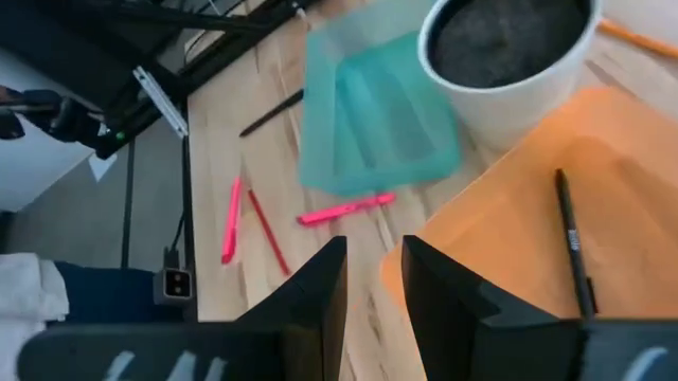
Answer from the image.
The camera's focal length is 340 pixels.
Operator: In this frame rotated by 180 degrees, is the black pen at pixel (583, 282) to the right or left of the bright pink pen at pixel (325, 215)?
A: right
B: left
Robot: B
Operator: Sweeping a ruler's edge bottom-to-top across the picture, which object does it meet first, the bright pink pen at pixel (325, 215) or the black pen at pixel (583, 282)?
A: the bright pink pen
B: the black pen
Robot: B
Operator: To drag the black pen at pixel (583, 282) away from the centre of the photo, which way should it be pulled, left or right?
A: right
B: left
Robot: A
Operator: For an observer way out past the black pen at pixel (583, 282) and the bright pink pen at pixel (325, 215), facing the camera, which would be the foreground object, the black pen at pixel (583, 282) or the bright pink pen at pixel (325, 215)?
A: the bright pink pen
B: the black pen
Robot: A
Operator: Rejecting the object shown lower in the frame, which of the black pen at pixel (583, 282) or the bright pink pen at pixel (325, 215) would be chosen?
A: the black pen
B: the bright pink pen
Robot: B
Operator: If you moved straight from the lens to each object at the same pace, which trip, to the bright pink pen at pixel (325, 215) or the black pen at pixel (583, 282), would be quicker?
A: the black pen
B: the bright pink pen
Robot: A
